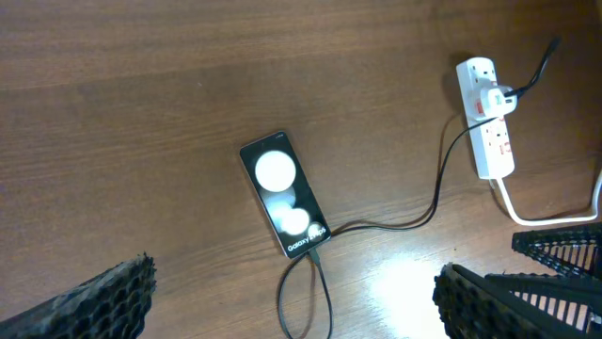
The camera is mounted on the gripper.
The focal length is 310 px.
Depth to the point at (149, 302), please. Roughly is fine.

0.10 m

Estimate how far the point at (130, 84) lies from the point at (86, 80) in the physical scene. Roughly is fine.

0.05 m

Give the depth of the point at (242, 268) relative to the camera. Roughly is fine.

0.40 m

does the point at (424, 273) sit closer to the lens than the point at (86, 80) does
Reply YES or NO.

NO

